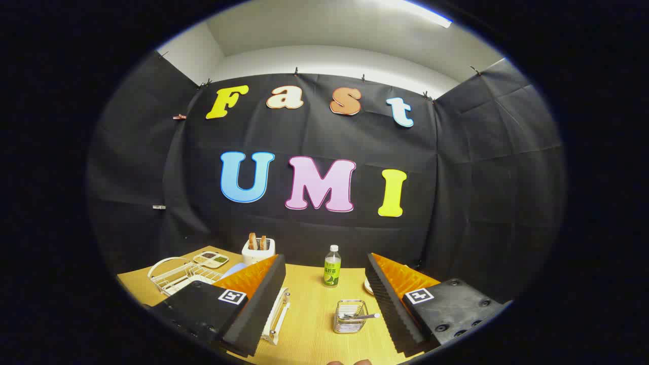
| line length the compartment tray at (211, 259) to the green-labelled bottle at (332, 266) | 0.56 meters. |
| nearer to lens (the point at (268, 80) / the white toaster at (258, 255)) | The white toaster at (258, 255). |
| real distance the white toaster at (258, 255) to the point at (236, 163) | 0.57 meters. |
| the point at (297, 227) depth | 0.81 meters. |
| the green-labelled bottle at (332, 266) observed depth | 0.53 meters. |
